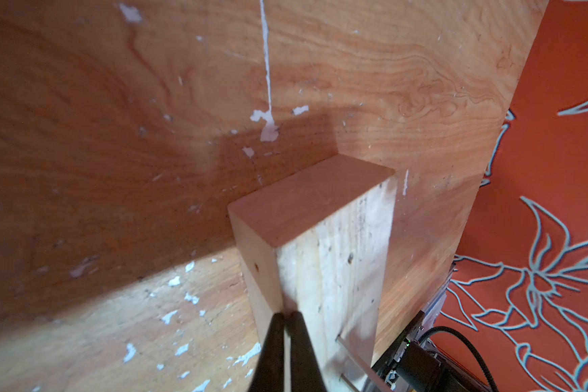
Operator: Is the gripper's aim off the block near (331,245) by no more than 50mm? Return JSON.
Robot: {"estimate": true}
